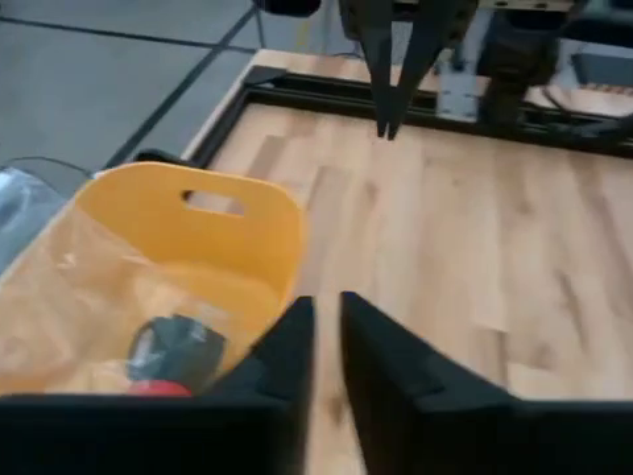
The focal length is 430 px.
The camera sees the spot at pixel (x=425, y=63) at a depth of 0.25 m.
In camera coordinates, the spot at pixel (x=416, y=364) has a depth of 0.07 m.
Going straight from the spot at pixel (x=144, y=213) to the spot at pixel (x=264, y=83) covers 0.38 m.
Out of the spot at pixel (x=264, y=83) and the spot at pixel (x=144, y=213), the one further from the camera is the spot at pixel (x=264, y=83).
Checking the spot at pixel (x=128, y=352) against the spot at pixel (x=224, y=136), the one with less depth is the spot at pixel (x=128, y=352).
The depth of the spot at pixel (x=619, y=260) is 0.49 m.
